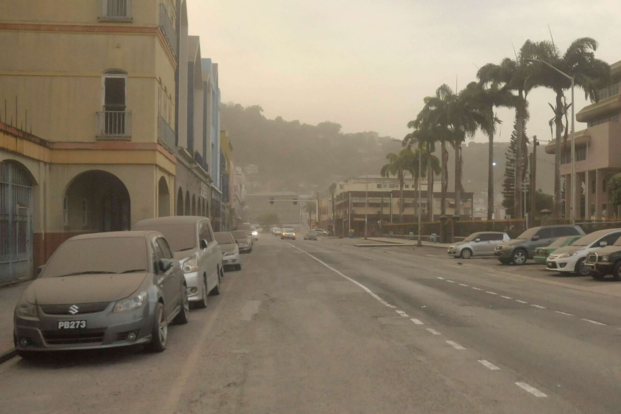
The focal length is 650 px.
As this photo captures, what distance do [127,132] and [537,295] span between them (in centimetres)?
1476

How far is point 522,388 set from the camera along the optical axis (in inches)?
269

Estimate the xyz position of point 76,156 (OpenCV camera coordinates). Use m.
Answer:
(-8.15, -1.75, 22.45)

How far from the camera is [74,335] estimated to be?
8.17m

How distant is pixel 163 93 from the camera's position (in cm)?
2611

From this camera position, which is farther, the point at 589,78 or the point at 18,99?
the point at 589,78

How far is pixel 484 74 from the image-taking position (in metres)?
54.6

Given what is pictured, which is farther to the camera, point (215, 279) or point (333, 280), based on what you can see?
point (333, 280)

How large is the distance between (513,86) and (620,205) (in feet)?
43.5

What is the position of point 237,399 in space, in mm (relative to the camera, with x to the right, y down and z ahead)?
(-743, 1951, 6551)

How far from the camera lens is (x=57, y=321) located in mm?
8133

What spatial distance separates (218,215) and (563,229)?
1486 inches

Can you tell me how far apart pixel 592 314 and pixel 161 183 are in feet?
60.2

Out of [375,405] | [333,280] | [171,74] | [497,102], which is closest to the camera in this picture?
[375,405]

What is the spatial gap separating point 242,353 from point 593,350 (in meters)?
4.90

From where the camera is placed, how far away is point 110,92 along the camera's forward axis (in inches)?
927

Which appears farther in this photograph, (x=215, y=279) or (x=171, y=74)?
(x=171, y=74)

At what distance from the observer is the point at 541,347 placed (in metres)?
9.20

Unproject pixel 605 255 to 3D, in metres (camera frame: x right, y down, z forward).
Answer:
(9.22, 1.51, 20.17)

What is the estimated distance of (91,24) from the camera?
76.0 feet

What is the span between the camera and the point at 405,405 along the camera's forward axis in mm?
6230

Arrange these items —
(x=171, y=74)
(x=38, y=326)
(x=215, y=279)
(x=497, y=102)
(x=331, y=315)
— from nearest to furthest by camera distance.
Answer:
(x=38, y=326) < (x=331, y=315) < (x=215, y=279) < (x=171, y=74) < (x=497, y=102)

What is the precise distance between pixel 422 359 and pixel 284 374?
1915 millimetres
